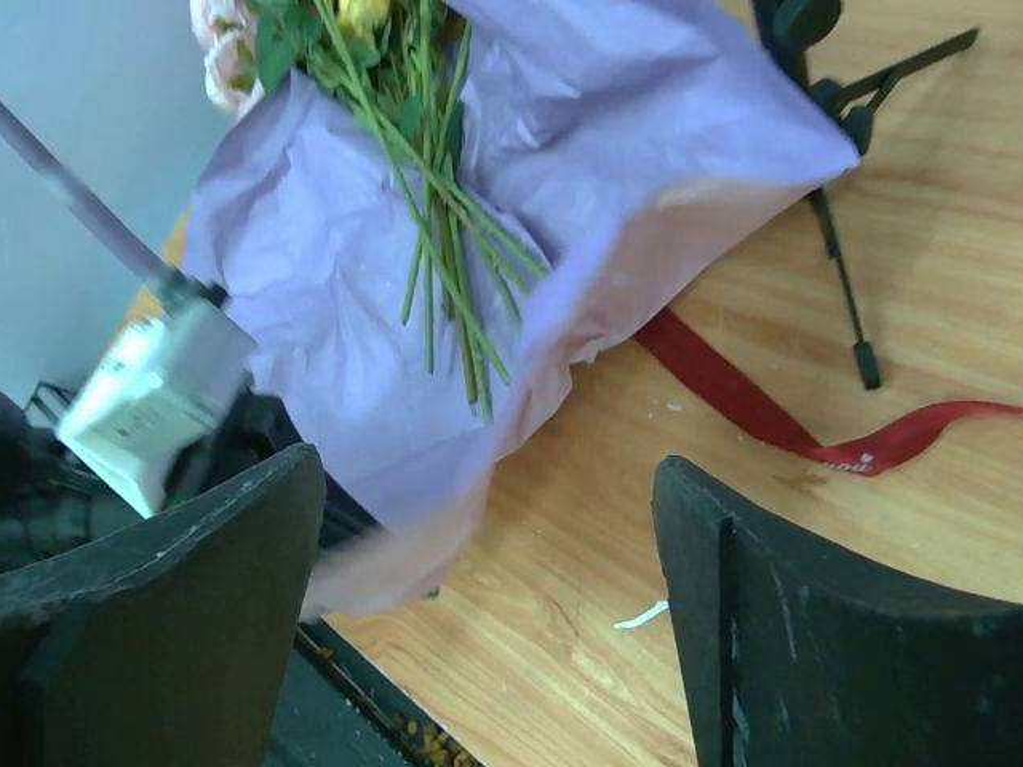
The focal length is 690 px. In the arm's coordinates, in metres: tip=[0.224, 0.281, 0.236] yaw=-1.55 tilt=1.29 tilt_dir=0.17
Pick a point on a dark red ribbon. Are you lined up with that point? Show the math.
Dark red ribbon: pixel (705, 371)
Going straight down, the gripper lands at: (714, 563)
Error right in the picture ≈ 0.007 m
Error up in the picture ≈ 0.098 m
Picture right, in the arm's axes = (cos(yaw), sin(yaw)) = (cos(-1.55), sin(-1.55)) = (0.021, -1.000)
Picture up, in the arm's axes = (-sin(yaw), cos(yaw)) = (1.000, 0.021)
Move = error right × picture right + error up × picture up = 0.007 × (0.021, -1.000) + 0.098 × (1.000, 0.021) = (0.098, -0.005) m
Target = tip + move = (0.224, 0.281) + (0.098, -0.005) = (0.322, 0.276) m
Distance to move = √(0.098² + (-0.005)²) = 0.098 m
Lined up (within 0.02 m)? 0.098 ≥ 0.02, so no
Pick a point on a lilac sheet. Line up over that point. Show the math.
Lilac sheet: pixel (648, 143)
Going straight down, the gripper lands at: (714, 563)
Error right in the picture ≈ 0.004 m
Error up in the picture ≈ 0.202 m
Picture right, in the arm's axes = (cos(yaw), sin(yaw)) = (cos(-1.55), sin(-1.55)) = (0.021, -1.000)
Picture up, in the arm's axes = (-sin(yaw), cos(yaw)) = (1.000, 0.021)
Move = error right × picture right + error up × picture up = 0.004 × (0.021, -1.000) + 0.202 × (1.000, 0.021) = (0.202, 0.000) m
Target = tip + move = (0.224, 0.281) + (0.202, 0.000) = (0.426, 0.281) m
Distance to move = √(0.202² + 0.000²) = 0.202 m
Lined up before moving (within 0.02 m)? 0.202 ≥ 0.02, so no
